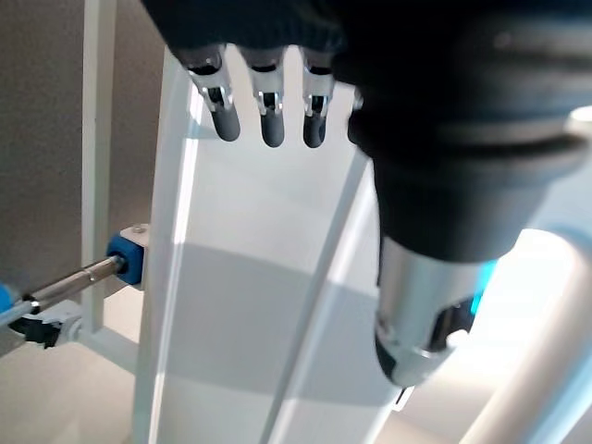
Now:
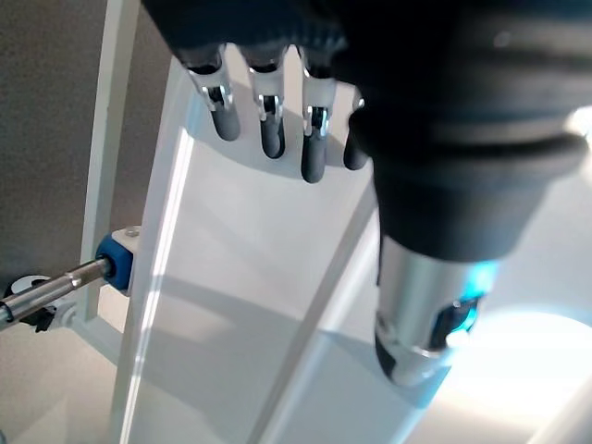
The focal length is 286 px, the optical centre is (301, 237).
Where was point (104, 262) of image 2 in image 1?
[115, 258]
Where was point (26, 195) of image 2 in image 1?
[20, 214]
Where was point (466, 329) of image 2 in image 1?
on the gripper
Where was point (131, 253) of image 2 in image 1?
[142, 248]
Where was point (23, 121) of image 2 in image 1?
[11, 141]
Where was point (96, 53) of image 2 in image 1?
[75, 68]
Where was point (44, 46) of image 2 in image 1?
[25, 65]
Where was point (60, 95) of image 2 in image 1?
[44, 112]
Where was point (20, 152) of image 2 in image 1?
[10, 171]
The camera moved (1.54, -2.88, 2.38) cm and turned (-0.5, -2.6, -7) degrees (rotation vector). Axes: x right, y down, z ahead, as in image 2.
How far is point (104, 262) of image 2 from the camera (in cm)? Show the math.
Match in image 1: (115, 258)
Lens distortion: small
Without the rotation = (115, 258) rotated by (0.5, 2.6, 7) degrees = (132, 234)
Parallax in x = 132 - 104 = 28 px
Pixels from centre = 132 - 301 = -169 px
Depth = (focal length * move right - pixels from centre * move ahead) / parallax = (286 * 1.54 - (-169) * 2.38) / 28 = (440.44 - (-402.22)) / 28 = 842.66 / 28 = 30.1 cm
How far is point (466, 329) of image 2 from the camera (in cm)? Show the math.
Match in image 1: it moves with the camera, so can't triangulate
Estimated depth ~ 7.5 cm
